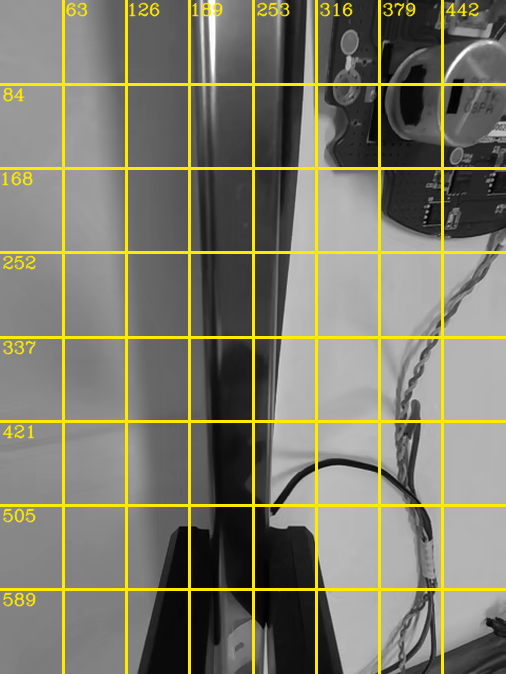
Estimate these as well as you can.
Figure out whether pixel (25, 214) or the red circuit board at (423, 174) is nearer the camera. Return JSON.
{"result": "pixel (25, 214)"}

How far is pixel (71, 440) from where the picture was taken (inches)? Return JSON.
{"result_in": 4.4}

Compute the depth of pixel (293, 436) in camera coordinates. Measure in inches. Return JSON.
{"result_in": 5.3}

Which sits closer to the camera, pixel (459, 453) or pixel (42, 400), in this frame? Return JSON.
{"result": "pixel (42, 400)"}

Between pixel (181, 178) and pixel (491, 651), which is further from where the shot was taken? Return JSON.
{"result": "pixel (491, 651)"}

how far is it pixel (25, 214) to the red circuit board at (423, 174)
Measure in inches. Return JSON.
{"result_in": 3.9}

